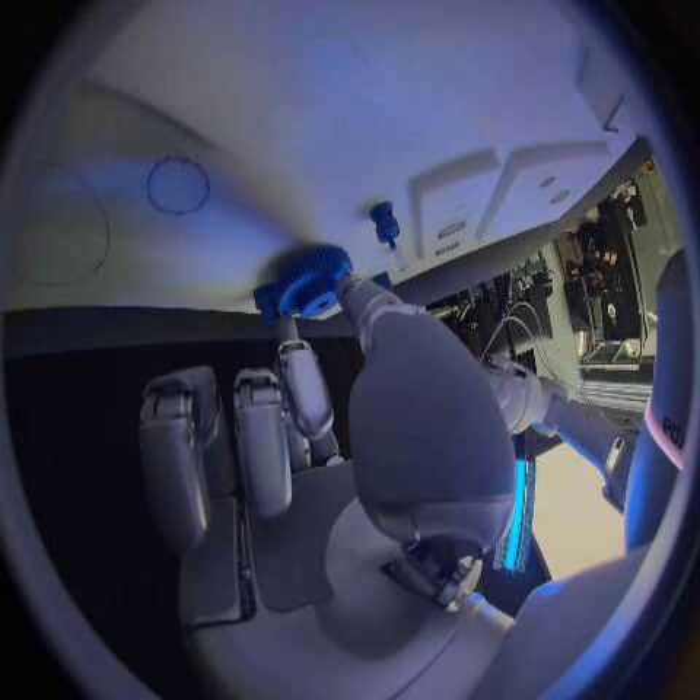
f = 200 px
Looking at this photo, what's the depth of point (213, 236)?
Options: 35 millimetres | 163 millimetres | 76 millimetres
76 millimetres
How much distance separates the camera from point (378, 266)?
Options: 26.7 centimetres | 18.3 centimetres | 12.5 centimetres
18.3 centimetres
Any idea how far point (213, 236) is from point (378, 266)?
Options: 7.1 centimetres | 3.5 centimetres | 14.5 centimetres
14.5 centimetres
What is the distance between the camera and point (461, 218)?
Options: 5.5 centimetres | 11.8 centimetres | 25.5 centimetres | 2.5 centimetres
11.8 centimetres
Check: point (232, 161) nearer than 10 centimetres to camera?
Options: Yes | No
Yes
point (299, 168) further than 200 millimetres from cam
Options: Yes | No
No
